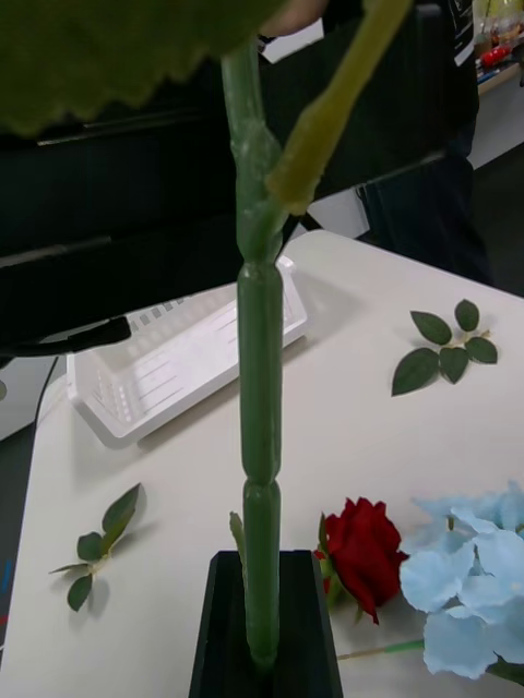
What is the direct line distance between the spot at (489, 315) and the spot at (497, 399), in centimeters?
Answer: 14.6 cm
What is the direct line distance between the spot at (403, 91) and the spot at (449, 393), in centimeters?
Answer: 46.1 cm
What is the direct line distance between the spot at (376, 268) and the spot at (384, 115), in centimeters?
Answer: 71.4 cm
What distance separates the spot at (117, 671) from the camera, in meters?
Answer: 0.381 m
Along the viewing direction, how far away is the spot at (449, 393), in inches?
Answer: 18.6 in
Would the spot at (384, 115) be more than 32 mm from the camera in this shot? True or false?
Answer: True
